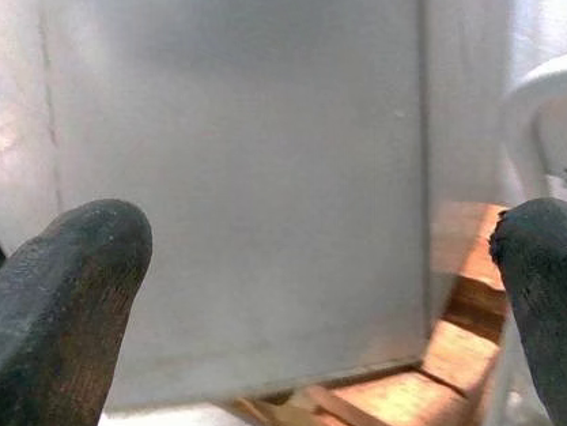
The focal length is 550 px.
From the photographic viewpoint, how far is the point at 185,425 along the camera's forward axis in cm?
96.1

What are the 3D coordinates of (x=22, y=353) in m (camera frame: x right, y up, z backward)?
(-0.029, -0.015, -0.060)

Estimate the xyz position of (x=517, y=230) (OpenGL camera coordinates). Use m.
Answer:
(0.040, -0.003, -0.094)

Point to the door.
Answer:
(237, 120)

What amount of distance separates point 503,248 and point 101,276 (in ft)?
0.23

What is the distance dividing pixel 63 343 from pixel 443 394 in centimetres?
71.8

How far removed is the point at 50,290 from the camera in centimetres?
6.7

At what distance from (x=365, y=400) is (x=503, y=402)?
0.21 m

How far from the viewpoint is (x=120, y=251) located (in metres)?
0.09

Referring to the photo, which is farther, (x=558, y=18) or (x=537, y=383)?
(x=558, y=18)

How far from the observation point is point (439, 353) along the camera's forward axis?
2.449ft

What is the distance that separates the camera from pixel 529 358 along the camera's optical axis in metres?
0.09

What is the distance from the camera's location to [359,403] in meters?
0.73

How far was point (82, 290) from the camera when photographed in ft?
0.23

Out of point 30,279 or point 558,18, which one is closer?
point 30,279

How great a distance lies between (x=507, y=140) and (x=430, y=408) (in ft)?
1.48

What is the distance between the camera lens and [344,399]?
2.414 ft

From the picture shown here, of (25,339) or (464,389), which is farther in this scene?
(464,389)
